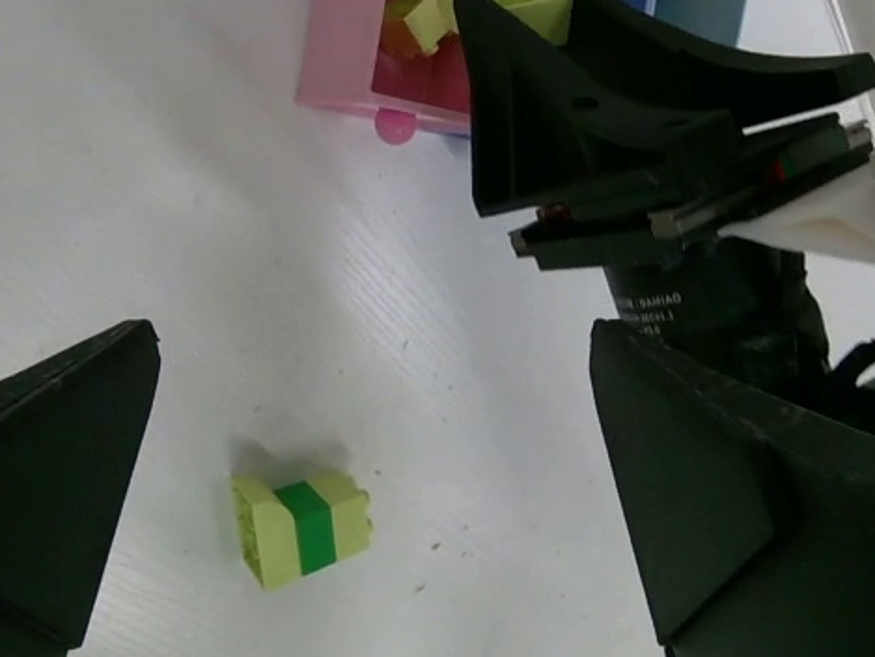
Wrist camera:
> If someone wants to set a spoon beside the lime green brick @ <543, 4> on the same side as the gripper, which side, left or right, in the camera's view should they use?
left
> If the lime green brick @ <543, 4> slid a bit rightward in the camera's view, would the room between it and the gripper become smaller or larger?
larger
